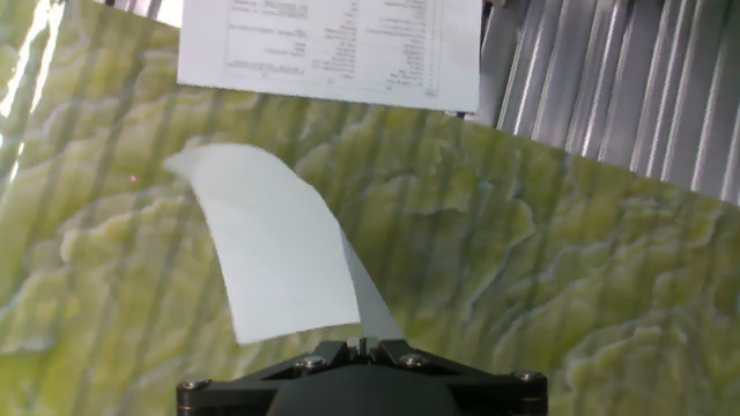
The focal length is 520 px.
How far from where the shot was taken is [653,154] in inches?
27.06

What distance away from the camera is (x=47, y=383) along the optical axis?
1.509 ft

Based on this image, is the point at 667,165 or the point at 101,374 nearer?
the point at 101,374

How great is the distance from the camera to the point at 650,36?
681 millimetres

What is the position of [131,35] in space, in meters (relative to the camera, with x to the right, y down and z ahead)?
(-0.219, -0.152, 0.475)

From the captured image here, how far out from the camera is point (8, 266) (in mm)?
447

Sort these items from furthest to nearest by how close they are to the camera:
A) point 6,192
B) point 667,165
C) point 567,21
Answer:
point 667,165 → point 567,21 → point 6,192

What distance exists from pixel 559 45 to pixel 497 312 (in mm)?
330

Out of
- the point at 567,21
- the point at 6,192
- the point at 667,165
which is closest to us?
the point at 6,192

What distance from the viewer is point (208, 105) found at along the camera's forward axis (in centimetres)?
49.9

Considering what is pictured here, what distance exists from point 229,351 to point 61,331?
14.7 cm

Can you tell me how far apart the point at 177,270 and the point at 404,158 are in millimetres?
257

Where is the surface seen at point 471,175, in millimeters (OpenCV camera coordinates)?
(112, -33, 599)

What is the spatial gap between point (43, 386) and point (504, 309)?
47.5 cm

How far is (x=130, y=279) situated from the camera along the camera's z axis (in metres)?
0.48

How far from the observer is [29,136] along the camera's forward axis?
1.478 feet

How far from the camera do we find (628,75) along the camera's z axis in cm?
67.3

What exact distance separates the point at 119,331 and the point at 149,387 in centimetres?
6.1

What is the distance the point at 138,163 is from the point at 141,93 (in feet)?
0.21

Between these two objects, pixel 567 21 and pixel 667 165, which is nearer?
pixel 567 21

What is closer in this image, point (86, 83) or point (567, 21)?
point (86, 83)

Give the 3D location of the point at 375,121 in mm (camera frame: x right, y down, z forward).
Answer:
(2, -87, 557)

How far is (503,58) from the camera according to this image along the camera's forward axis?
61.0 centimetres
